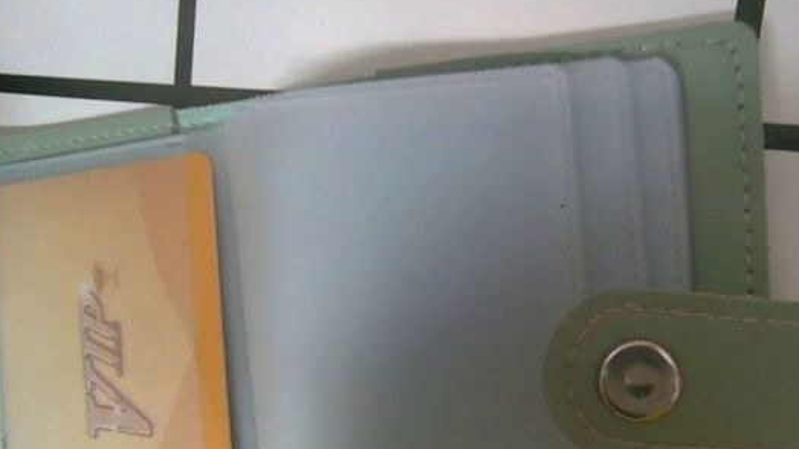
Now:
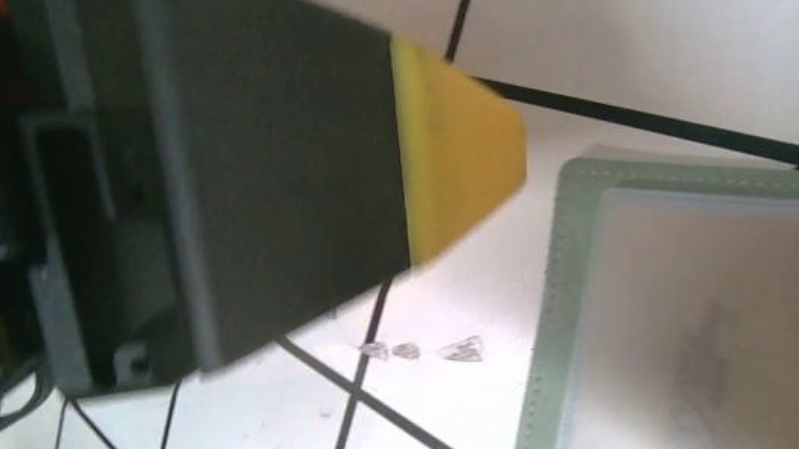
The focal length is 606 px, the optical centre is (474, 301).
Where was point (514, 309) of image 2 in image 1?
out of view
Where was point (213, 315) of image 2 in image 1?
out of view
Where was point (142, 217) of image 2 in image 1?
out of view
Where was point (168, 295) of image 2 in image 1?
out of view
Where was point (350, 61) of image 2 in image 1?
out of view
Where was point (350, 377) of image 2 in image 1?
out of view
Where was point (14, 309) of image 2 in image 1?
out of view
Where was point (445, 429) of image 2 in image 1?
out of view
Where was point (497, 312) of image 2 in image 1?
out of view
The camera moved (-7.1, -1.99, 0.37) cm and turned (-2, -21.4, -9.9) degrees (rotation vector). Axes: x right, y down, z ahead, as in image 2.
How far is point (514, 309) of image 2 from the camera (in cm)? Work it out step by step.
Same point in image 1: out of view, so can't triangulate
Estimated depth: about 16.0 cm
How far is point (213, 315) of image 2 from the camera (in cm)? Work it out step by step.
Same point in image 1: out of view, so can't triangulate
Estimated depth: about 8.3 cm
